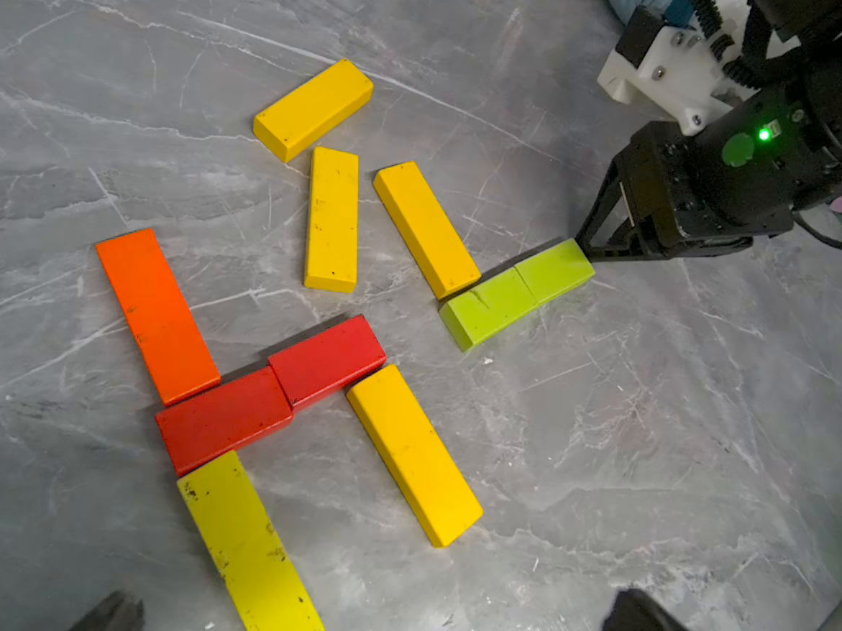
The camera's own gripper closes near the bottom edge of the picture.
Checking alignment with the amber bar: does the arm go left or right?
Answer:
right
If the hand keeps moving straight where it points, how far until the fingertips are level with the amber bar? A rough figure will do. Say it as you would aloud.
Answer:
fourteen centimetres
